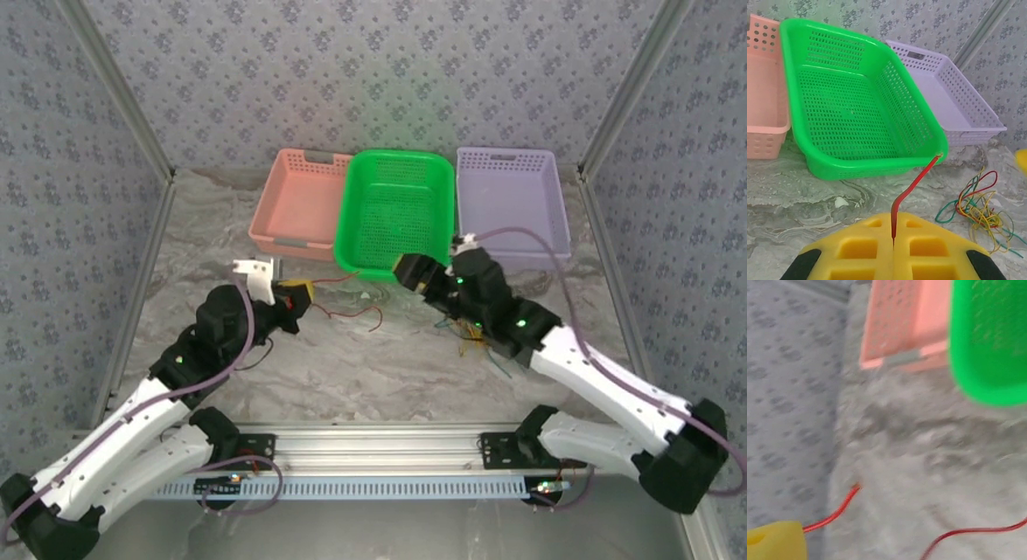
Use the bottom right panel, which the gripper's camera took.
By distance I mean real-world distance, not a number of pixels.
What's the length of the vector from the point at (x=982, y=528) to the point at (x=993, y=385)? Tell me briefly. Answer: Just about 177 millimeters.
which one is more distant the point at (x=865, y=510) or the point at (x=813, y=342)
Tell me briefly. Answer: That would be the point at (x=813, y=342).
How far is the point at (x=883, y=372) to the point at (x=813, y=342)? Tell me briefly. Answer: That's roughly 281 millimeters.
